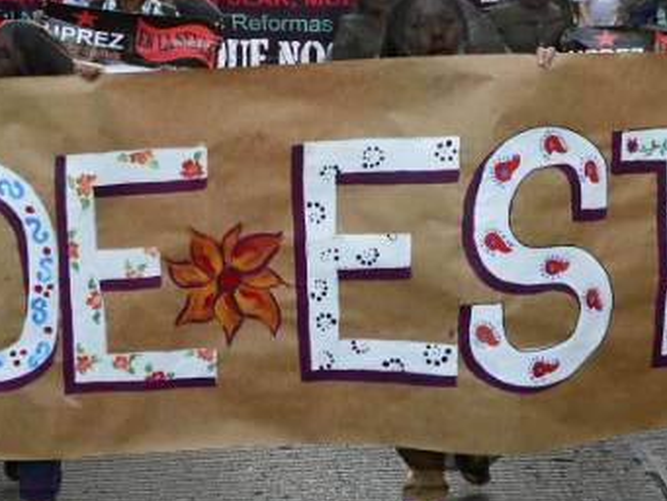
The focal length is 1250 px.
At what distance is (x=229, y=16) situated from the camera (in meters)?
8.66

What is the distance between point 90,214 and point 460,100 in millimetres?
1063

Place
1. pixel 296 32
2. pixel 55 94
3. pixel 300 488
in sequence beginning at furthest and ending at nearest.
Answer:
pixel 296 32, pixel 300 488, pixel 55 94

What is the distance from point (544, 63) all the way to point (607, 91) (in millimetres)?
208

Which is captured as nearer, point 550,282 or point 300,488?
point 550,282

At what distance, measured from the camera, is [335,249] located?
11.3 feet

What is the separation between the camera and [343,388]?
3492 mm

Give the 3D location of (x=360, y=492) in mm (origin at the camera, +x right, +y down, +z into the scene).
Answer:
(87, 802, 4214)

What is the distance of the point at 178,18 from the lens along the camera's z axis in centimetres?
500

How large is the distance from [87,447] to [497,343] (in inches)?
45.8

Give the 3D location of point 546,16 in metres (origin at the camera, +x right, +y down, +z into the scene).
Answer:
(1.18, -1.30, 7.02)

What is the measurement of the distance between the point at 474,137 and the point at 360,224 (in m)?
0.39

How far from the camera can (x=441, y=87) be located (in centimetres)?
345

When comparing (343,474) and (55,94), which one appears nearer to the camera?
(55,94)

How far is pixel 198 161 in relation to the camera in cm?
343

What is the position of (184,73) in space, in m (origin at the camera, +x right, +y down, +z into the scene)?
(-0.41, -0.49, 3.41)

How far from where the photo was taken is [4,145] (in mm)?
3426

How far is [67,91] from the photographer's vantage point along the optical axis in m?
3.42

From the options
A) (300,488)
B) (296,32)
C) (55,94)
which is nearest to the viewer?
(55,94)

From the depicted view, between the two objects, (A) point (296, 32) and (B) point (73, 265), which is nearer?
(B) point (73, 265)

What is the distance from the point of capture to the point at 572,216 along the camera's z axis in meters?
3.48

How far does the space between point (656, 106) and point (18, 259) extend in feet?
5.98

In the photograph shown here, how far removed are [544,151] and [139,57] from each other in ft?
6.71
